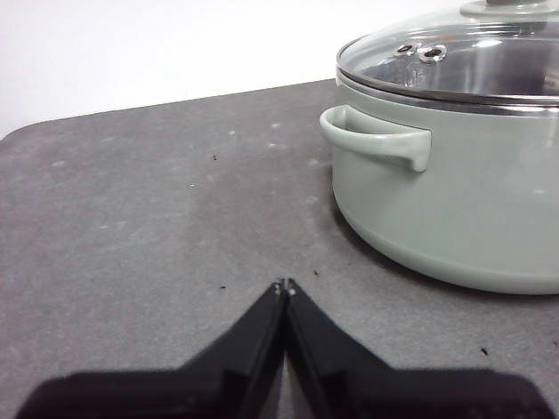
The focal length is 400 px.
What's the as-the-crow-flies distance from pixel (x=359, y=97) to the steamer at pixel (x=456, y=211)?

9.2 cm

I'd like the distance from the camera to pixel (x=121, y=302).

30.8 cm

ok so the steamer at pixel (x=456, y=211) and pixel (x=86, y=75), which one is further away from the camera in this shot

Pixel (x=86, y=75)

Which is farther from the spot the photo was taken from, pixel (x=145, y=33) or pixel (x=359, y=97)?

Pixel (x=145, y=33)

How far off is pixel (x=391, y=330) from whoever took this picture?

26.1 cm

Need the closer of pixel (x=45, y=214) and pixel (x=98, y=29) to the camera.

Pixel (x=45, y=214)

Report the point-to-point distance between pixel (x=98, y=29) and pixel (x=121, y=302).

53.6 cm

